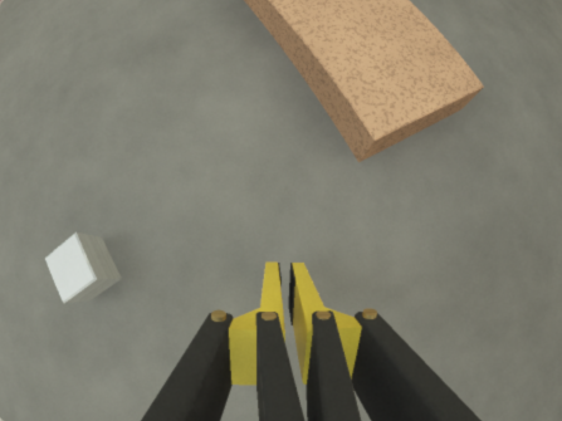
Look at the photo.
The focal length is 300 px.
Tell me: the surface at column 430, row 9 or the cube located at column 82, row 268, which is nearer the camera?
The cube located at column 82, row 268.

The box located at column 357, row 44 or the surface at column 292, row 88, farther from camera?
The surface at column 292, row 88.

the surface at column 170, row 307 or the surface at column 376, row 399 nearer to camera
The surface at column 376, row 399.

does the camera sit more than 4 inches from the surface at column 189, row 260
Yes.

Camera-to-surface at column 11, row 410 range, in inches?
About 5.2 inches.

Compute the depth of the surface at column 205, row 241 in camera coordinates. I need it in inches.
About 6.3 inches.

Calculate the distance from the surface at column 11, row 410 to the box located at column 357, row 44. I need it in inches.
About 14.9 inches.

